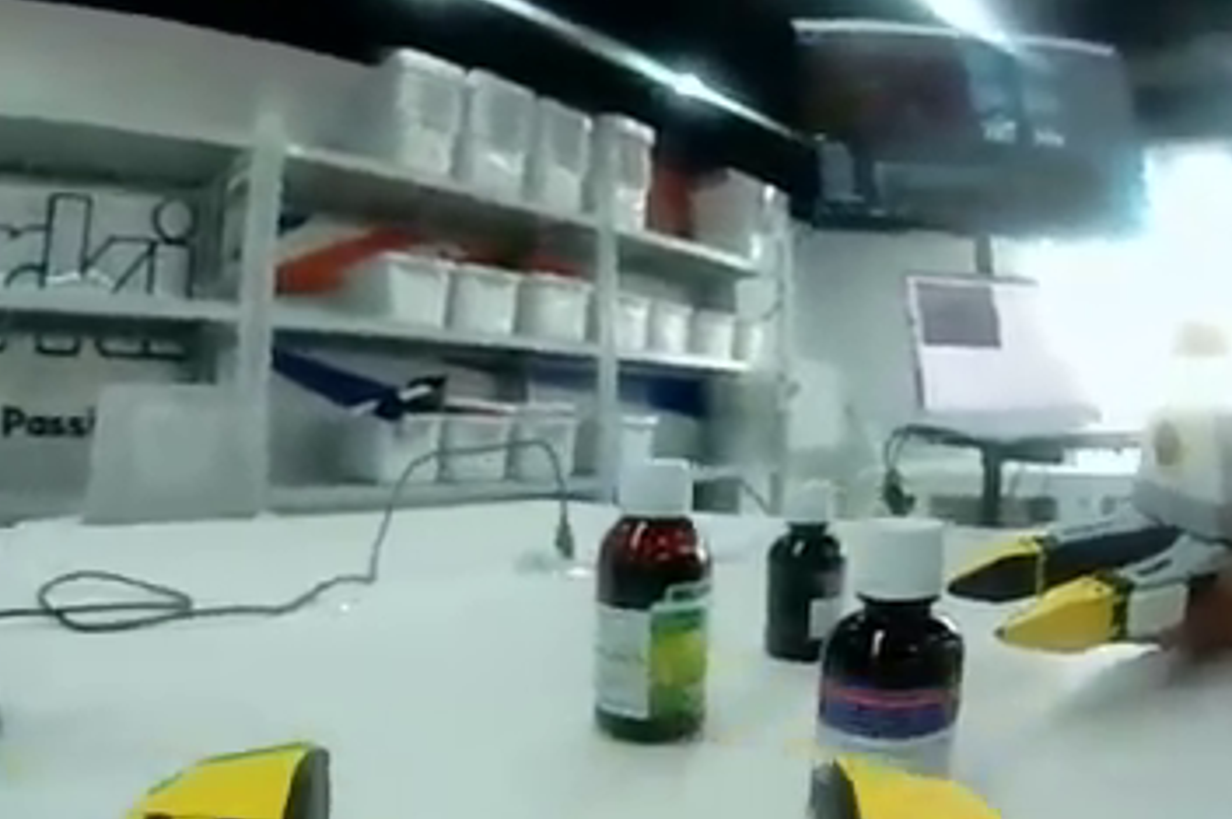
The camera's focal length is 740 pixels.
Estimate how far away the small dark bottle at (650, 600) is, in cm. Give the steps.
Actual span ≈ 4.4 cm
Opposite edges: (600, 600), (708, 600)
Span in pixels = 708 − 600 = 108 px
Distance = focal length × actual span / span in pixels = 740 × 4.4 / 108 = 30.1 cm
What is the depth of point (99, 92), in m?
2.111
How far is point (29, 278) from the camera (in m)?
2.038
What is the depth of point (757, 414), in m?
3.975
